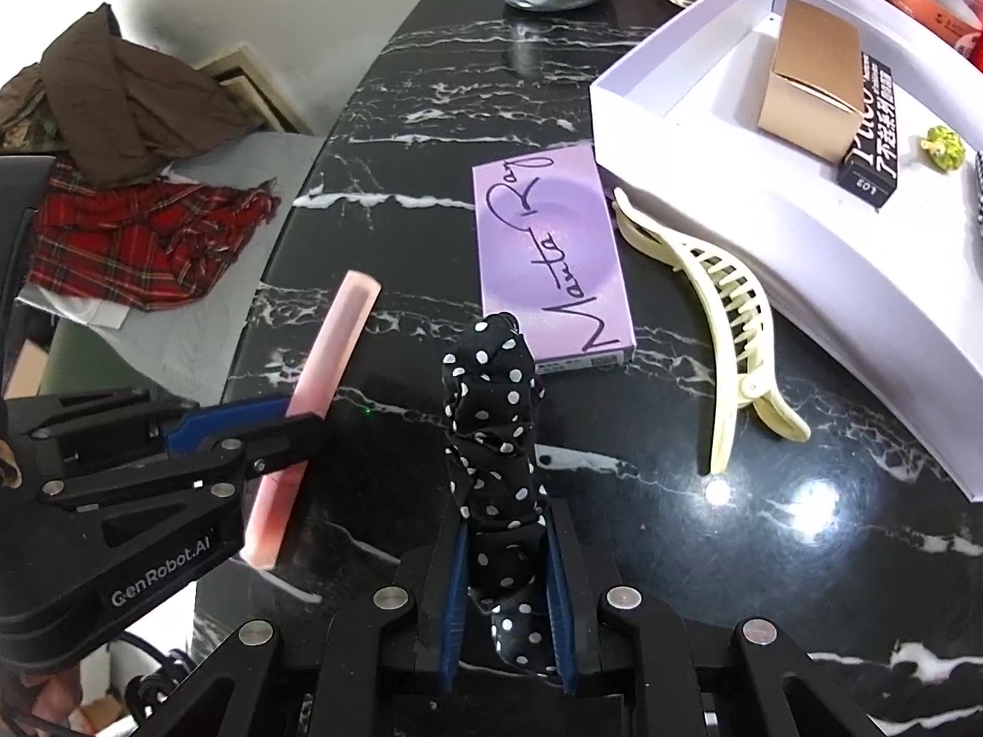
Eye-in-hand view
[request] Suppose a depth sensor read the black polka-dot scrunchie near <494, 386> as exactly as far away as the purple card near <550, 265>, and the reading for the purple card near <550, 265> was accurate. Was the reading for the black polka-dot scrunchie too high or too low?
A: too low
B: too high
[reply] B
[request] If the items were listed from top to bottom as they appear in the image, would the purple card near <550, 265> come after the black polka-dot scrunchie?
A: no
B: yes
[reply] A
[request] Reading the picture downward from its upper edge, which comes last, the purple card near <550, 265> or the black polka-dot scrunchie?
A: the black polka-dot scrunchie
B: the purple card
[reply] A
